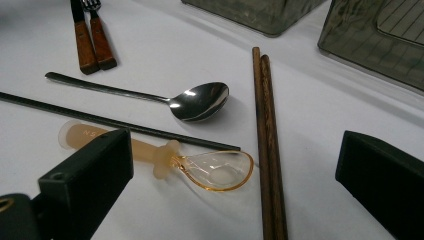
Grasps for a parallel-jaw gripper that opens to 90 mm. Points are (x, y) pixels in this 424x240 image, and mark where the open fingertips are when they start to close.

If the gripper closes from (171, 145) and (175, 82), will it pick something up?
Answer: No

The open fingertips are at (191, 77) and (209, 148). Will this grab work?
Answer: Yes

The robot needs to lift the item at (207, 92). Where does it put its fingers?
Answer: [[196, 84], [200, 136]]

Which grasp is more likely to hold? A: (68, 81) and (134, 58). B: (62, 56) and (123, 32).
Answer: B

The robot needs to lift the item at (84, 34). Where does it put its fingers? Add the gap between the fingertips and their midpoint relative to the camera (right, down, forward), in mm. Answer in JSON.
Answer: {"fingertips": [[69, 53], [117, 37]], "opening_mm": 52, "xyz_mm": [-127, -81, 233]}

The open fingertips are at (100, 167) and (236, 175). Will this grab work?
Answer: No

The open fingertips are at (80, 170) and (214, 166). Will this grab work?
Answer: No

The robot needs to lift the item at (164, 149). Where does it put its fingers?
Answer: [[129, 144], [256, 199]]

